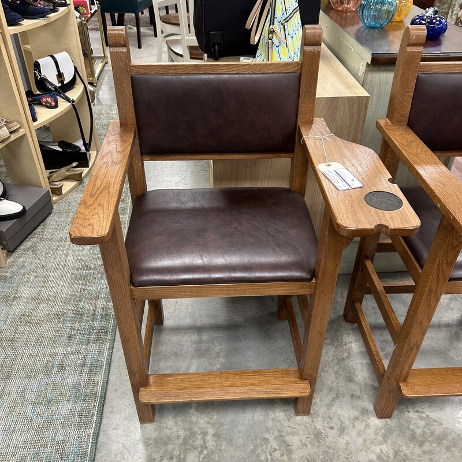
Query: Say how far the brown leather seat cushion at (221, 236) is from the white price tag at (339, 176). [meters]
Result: 0.4 metres.
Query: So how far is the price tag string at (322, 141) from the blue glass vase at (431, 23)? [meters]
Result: 0.8 metres.
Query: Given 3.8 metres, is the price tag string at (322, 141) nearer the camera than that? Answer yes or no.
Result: Yes.
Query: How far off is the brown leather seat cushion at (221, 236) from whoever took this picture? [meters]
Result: 1.8 metres.
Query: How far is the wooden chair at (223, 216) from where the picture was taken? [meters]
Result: 1.9 metres.
